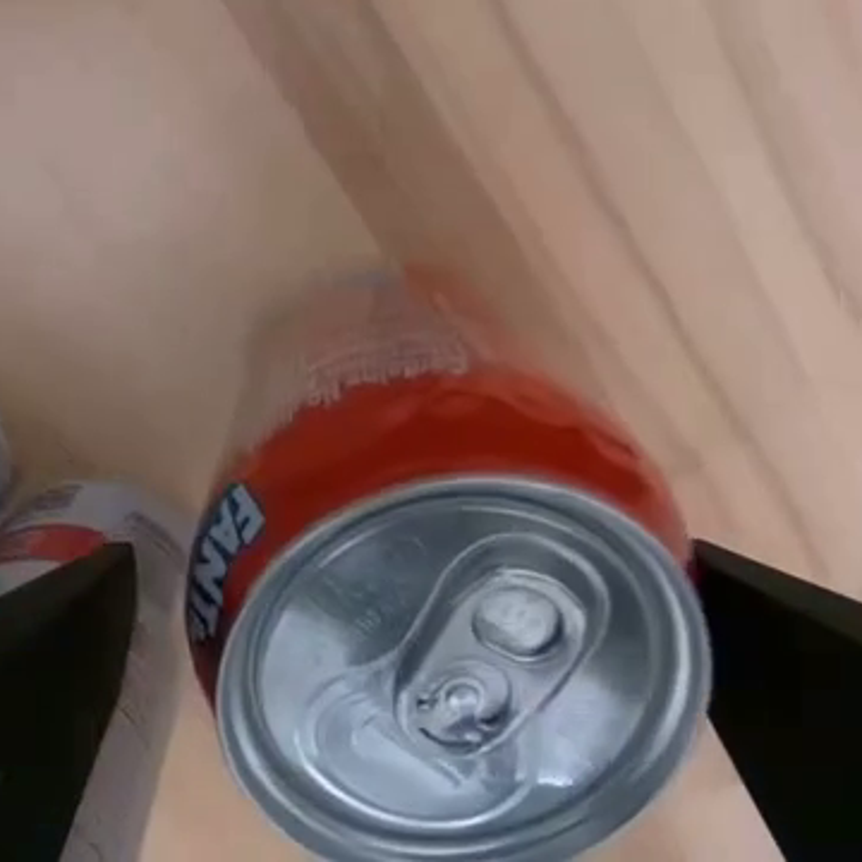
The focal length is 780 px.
(1) If an outpainting tool extended the scene outward past the white can at <80, 516>, away from the orange aluminium can at <446, 621>, which border would grow, right or left?
[A] right
[B] left
Solution: B
(2) Were this image turned on its side clockwise, would the orange aluminium can at <446, 621> be shown below or above the white can at <80, 516>?
[A] below
[B] above
Solution: A
(3) If a radar at the camera scanned the scene, which of the orange aluminium can at <446, 621> or the white can at <80, 516> would give the longer echo delay?
[A] the white can
[B] the orange aluminium can
Solution: A
(4) In a camera frame with z pointing forward, is the z-offset from the white can at <80, 516> to the orange aluminium can at <446, 621> positive or negative?
[A] negative
[B] positive
Solution: A
